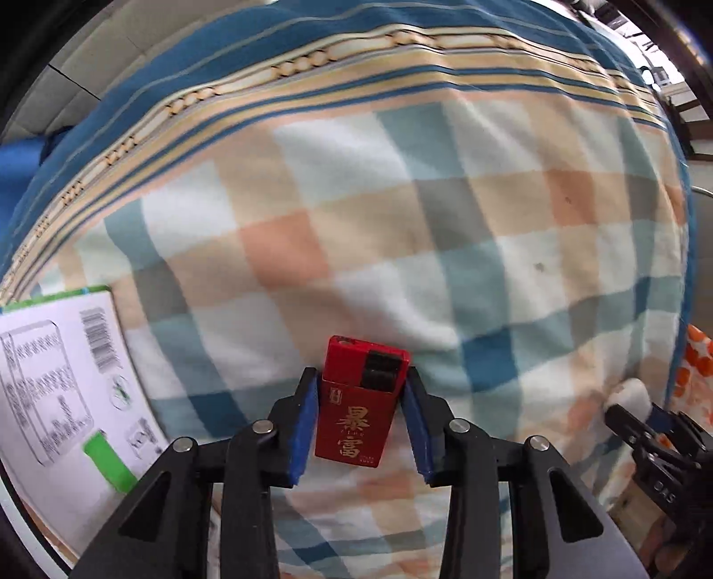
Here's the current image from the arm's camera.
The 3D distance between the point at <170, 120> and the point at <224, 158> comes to 1.8 inches.
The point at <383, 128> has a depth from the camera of 3.8 inches.
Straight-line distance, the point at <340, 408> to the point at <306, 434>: 1.3 inches.
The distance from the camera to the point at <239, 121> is 3.6 inches.
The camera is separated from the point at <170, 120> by 3.5 inches.
